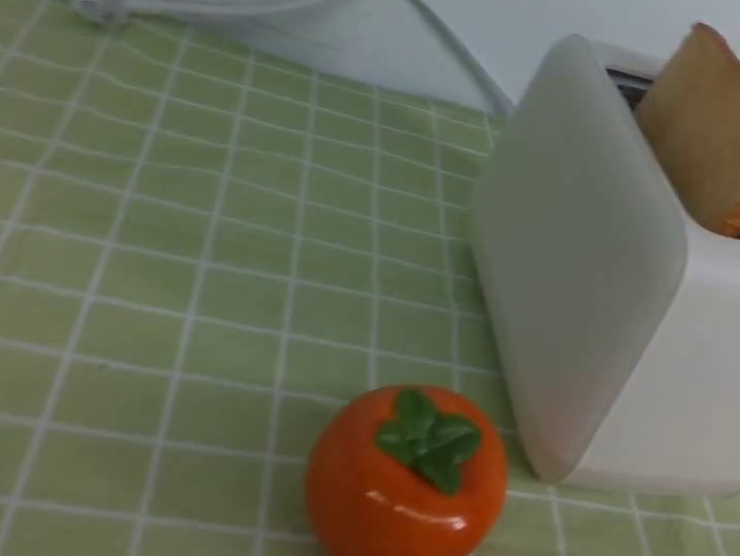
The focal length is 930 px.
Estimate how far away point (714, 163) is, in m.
0.45
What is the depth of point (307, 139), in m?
0.66
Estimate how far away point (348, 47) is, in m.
0.75
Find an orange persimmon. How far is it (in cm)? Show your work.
Position in the image: (406, 466)
Endpoints: (307, 470), (506, 470)
Apparent size = 506 - 307 = 199 px
True size ≈ 8.6 cm
Distance = focal length · true size / apparent size = 930 · 8.6 / 199 = 40.2 cm
